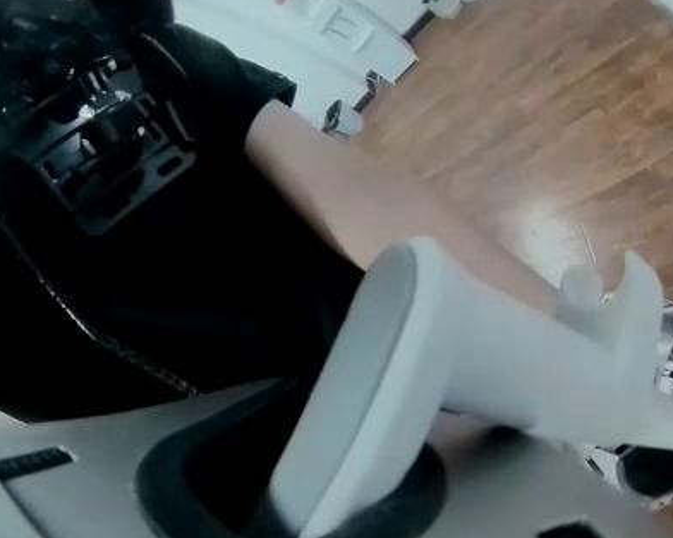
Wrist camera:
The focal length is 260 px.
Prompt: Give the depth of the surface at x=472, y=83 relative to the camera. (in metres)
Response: 1.217 metres

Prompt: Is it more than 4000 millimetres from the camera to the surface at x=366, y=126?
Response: No

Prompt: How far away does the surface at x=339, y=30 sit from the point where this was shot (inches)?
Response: 54.5 inches

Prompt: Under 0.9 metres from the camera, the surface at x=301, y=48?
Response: No

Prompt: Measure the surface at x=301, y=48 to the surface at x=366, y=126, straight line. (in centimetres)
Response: 83.5 centimetres

